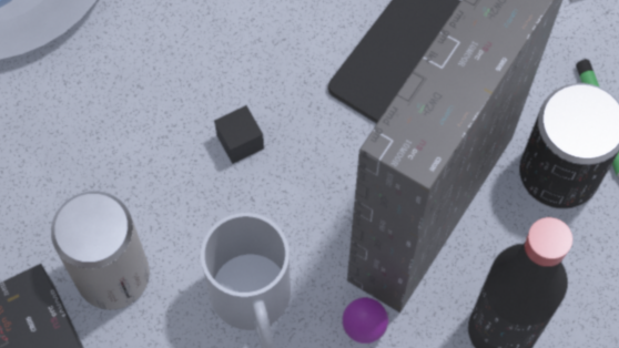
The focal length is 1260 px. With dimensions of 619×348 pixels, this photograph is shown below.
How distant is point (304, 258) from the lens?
1.11m

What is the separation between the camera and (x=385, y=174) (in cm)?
85.3

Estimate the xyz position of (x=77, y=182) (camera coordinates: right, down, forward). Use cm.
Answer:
(-21.2, 0.8, 114.2)

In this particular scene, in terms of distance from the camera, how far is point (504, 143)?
1.11 metres

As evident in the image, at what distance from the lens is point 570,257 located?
43.88 inches

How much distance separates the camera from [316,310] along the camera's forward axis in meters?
1.09

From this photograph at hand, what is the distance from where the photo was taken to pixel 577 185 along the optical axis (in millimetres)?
1078

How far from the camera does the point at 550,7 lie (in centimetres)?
89.0

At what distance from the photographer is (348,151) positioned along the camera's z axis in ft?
3.79

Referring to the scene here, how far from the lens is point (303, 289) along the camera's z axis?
1.10 metres
